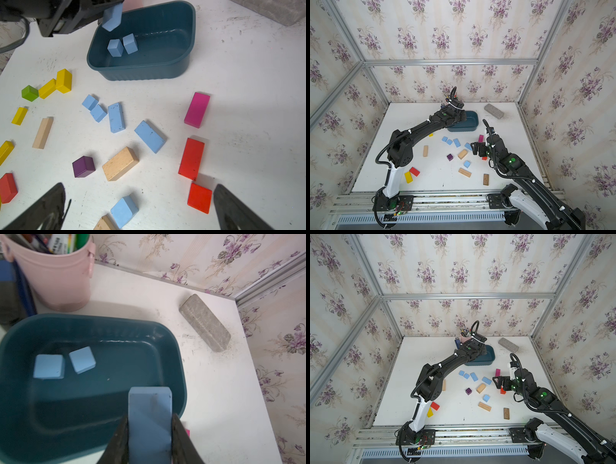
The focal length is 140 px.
Next, the distance between the dark teal tub @ x=145, y=71 and the purple cube @ x=83, y=166. Write numbers in words.
Twenty-two centimetres

What distance is the printed wooden bar @ x=105, y=228 from the camera at? Write numbers in words.
Twenty-four centimetres

Tell me how far into the scene the small cube @ x=89, y=102 sits, measured from the camera. Write numbers in words.
Thirty-four centimetres

Distance from camera: which is greater, the plain wooden block @ x=120, y=163 or the narrow bar @ x=116, y=117?
The narrow bar

depth from camera for the lone cube @ x=124, y=210
Write numbers in words.
Twenty-three centimetres

What distance separates the surface at x=147, y=167 from the camera? Write numbers in words.
Twenty-seven centimetres

What is the distance between the camera and the neighbour cube @ x=98, y=113? Write numbers in words.
Thirty-two centimetres

